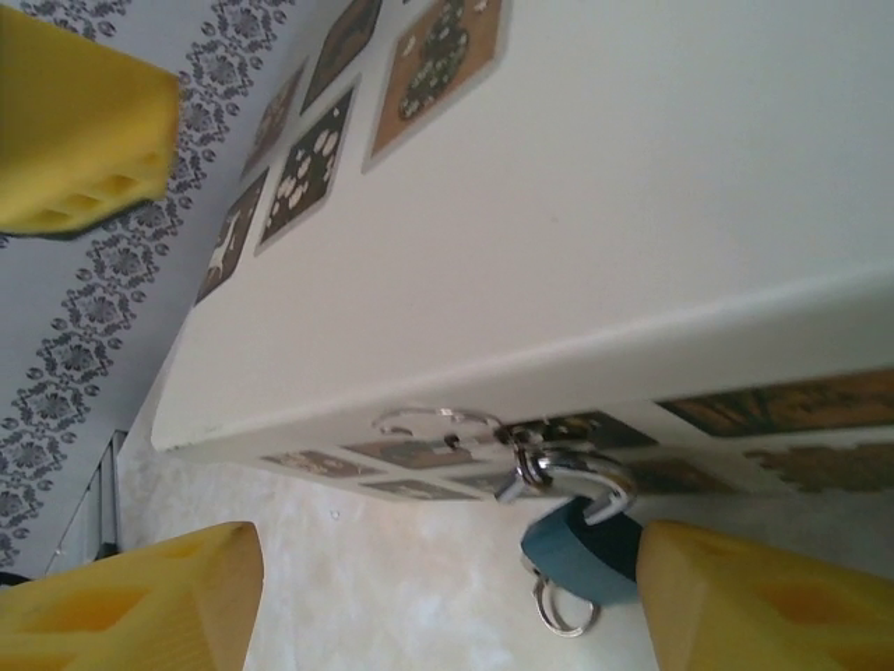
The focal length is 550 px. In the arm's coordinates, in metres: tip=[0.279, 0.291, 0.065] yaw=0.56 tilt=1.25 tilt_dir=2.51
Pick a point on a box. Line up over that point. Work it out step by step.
Box: pixel (629, 168)
Going straight down, the gripper lands at: (571, 578)
Offset right in the image: about 0.058 m
Offset up in the image: about 0.021 m
Image right, in the arm's axes = (cos(yaw), sin(yaw)) = (cos(0.56), sin(0.56)) = (0.847, 0.531)
Image up, in the arm's axes = (-sin(yaw), cos(yaw)) = (-0.531, 0.847)
Move = offset right * image right + offset up * image up = 0.058 * (0.847, 0.531) + 0.021 * (-0.531, 0.847) = (0.038, 0.049) m
Goal = tip + move = (0.279, 0.291) + (0.038, 0.049) = (0.317, 0.340) m
Distance to move = sqrt(0.038^2 + 0.049^2) = 0.062 m
Lined up before the move (within 0.02 m)? 0.062 >= 0.02, so no
